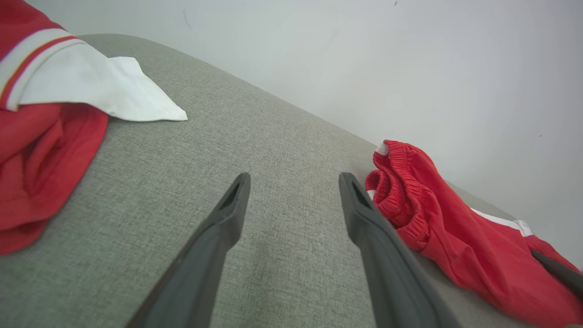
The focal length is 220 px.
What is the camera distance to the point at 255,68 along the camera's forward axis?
0.517m

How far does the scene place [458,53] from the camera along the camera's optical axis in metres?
0.479

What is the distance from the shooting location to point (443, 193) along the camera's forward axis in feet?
0.707

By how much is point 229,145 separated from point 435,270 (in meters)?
0.229

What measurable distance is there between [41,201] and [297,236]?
15.2 cm

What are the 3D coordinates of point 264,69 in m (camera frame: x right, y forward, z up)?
(-0.054, 0.517, 0.210)

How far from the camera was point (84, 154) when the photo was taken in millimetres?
141

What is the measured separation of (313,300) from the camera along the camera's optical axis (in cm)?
14.1

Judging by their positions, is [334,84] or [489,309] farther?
[334,84]

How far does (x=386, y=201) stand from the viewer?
214 mm

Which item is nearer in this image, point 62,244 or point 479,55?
point 62,244

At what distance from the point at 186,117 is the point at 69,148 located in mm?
91

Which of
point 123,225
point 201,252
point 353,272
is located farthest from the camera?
point 353,272

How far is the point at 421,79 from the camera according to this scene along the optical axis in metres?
0.513

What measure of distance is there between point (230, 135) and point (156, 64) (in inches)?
6.25

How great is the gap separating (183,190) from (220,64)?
440 millimetres

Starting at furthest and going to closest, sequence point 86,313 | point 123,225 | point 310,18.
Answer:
point 310,18
point 123,225
point 86,313

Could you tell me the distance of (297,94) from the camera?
54.5 centimetres

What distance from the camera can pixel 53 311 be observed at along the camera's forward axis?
0.091 m

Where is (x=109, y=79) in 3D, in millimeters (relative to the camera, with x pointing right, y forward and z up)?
(-160, 194, 72)

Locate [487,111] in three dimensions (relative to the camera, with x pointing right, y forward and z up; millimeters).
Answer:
(513, 544, 123)

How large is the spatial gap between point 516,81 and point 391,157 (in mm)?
551

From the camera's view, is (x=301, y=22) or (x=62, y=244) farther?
(x=301, y=22)
